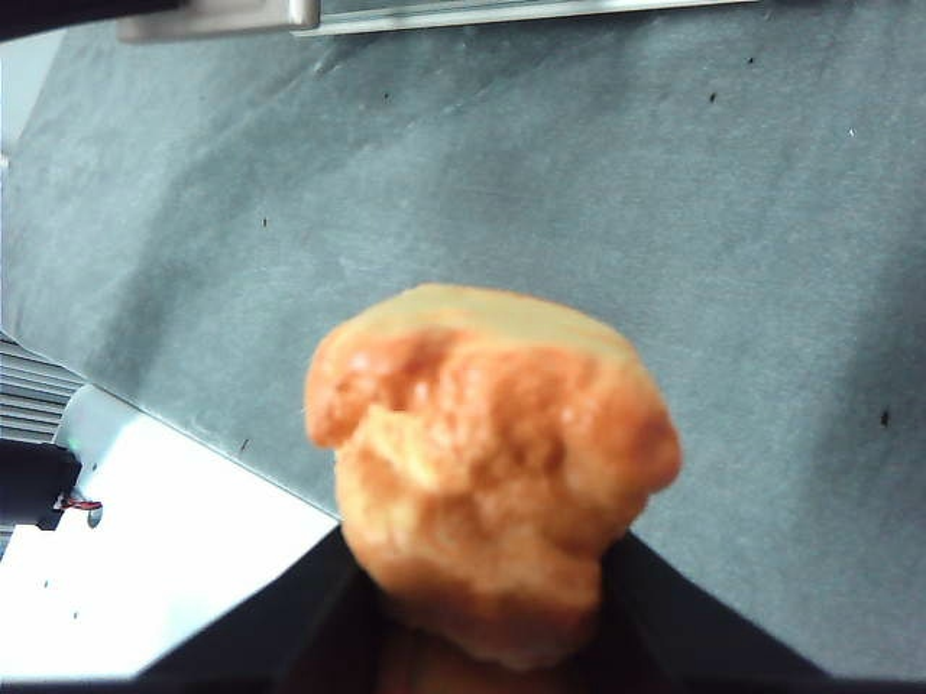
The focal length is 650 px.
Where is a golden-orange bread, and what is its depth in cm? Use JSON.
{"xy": [492, 463], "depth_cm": 7.7}
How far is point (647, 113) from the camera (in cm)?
32.4
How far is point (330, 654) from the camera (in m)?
0.08
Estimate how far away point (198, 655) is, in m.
0.07
